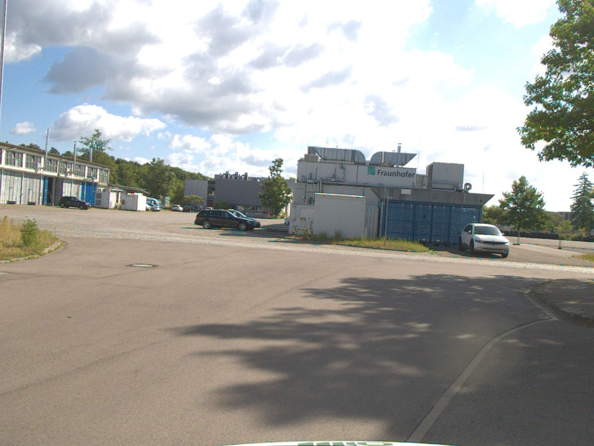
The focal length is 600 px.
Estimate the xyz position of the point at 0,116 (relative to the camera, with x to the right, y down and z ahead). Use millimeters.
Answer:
(-9430, -3212, 19296)

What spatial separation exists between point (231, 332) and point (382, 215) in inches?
1200

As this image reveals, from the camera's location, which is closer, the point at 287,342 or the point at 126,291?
the point at 287,342

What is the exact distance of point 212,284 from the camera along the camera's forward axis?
443 inches

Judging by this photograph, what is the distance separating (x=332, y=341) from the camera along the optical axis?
23.6 ft

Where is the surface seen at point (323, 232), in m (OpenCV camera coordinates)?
(1.54, 0.54, 35.11)

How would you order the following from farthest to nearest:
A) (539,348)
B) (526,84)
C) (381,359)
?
1. (526,84)
2. (539,348)
3. (381,359)

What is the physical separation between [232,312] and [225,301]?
744 mm

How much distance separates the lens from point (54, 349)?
6.03 meters

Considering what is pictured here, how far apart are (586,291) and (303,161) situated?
31.6 meters

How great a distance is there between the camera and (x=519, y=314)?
32.6 ft

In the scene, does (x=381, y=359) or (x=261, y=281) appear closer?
(x=381, y=359)

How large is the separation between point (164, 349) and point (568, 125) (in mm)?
15109

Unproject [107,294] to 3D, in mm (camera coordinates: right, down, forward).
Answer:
(-2968, 1063, 9459)

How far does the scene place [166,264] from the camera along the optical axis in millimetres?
14541

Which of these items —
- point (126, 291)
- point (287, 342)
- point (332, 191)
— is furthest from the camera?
point (332, 191)

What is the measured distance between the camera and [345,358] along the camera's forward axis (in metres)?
6.41

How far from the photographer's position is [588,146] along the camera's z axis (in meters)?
16.7

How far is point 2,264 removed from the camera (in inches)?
502

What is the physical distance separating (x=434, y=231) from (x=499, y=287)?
2282cm

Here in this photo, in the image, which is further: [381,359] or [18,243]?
[18,243]

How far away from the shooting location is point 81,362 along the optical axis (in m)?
5.60

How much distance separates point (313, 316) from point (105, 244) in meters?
13.9
